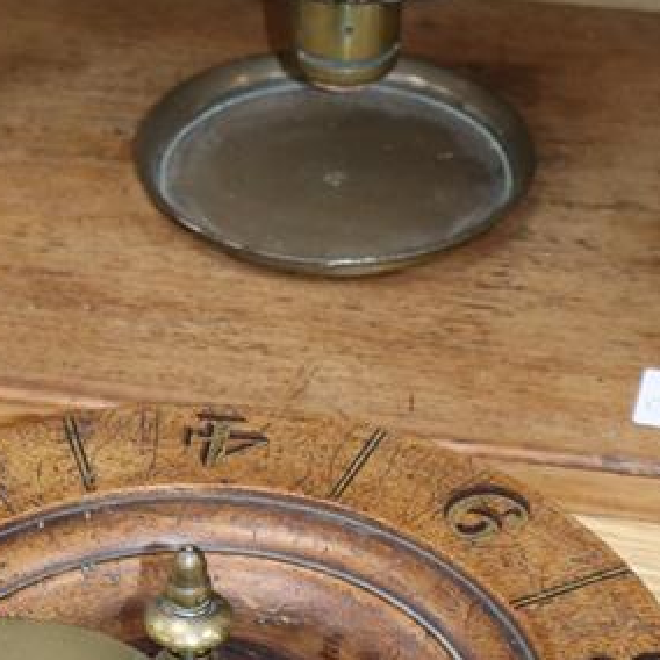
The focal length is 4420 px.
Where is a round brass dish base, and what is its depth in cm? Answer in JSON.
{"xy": [333, 163], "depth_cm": 134.2}
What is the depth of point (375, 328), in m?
1.280
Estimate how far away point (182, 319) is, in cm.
128.2
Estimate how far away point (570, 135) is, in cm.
136.7
